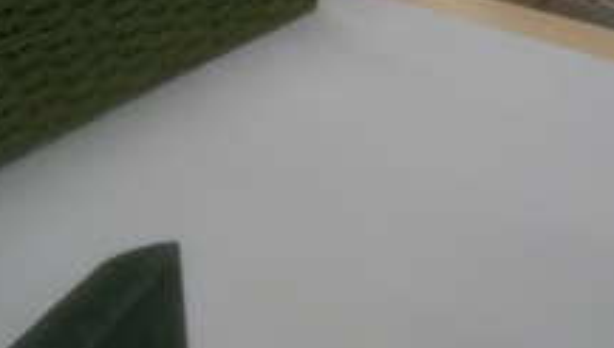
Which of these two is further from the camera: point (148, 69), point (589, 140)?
Point (148, 69) is further away.

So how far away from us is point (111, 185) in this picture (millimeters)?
379 mm.

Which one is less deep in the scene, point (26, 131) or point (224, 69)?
I'd say point (26, 131).

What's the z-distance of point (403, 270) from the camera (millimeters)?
The camera is 299 mm from point (403, 270).

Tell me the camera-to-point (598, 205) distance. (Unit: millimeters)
Approximately 323 mm.

